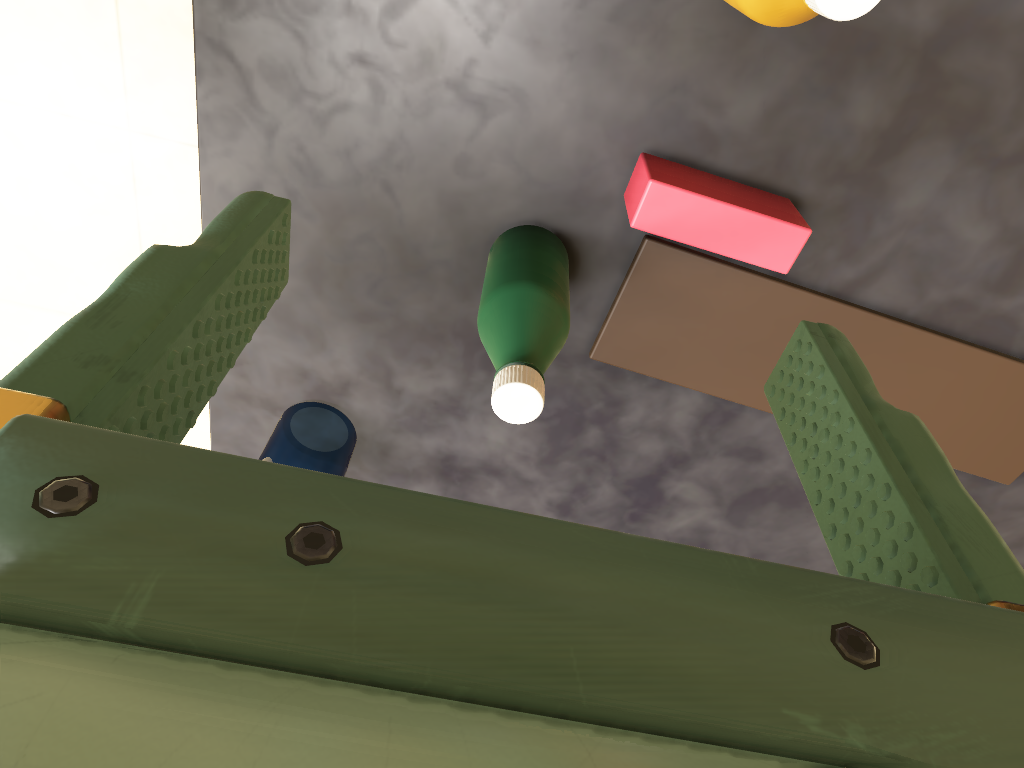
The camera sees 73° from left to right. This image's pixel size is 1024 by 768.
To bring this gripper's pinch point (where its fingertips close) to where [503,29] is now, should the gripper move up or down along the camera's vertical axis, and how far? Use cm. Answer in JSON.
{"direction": "up", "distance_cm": 17.9}

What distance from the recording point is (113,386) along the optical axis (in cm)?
8.7

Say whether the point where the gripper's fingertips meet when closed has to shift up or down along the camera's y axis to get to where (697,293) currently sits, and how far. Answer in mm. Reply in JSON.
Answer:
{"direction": "up", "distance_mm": 43}

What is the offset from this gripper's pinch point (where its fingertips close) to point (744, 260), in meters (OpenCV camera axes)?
(0.129, -0.054, 0.251)

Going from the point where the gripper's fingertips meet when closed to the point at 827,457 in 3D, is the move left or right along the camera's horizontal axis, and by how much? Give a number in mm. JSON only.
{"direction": "right", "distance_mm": 52}

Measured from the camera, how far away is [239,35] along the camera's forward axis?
15.43 inches

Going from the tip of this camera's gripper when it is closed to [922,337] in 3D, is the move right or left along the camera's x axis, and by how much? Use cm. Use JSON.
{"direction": "right", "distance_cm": 27.6}

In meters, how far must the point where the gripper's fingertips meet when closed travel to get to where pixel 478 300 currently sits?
0.337

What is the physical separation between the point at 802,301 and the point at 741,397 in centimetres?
8.6

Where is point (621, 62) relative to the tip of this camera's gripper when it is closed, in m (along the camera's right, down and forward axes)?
(0.055, -0.164, 0.238)

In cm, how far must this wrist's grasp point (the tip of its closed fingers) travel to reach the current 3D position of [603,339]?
34.2

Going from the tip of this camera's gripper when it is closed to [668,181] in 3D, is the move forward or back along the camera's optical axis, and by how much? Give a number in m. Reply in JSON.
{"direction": "forward", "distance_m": 0.232}

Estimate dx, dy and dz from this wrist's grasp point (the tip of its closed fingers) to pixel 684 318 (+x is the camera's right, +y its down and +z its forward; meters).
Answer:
(0.112, -0.027, 0.324)

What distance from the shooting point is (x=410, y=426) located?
21.89 inches

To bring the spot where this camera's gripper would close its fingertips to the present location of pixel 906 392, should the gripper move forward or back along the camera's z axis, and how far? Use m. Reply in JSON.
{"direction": "forward", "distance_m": 0.350}

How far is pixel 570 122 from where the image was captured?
410 mm

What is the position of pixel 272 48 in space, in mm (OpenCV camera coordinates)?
(-138, -193, 395)

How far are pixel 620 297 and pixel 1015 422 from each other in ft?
1.040

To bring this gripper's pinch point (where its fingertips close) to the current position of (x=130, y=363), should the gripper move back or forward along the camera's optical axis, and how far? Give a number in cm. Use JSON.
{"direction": "back", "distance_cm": 6.0}
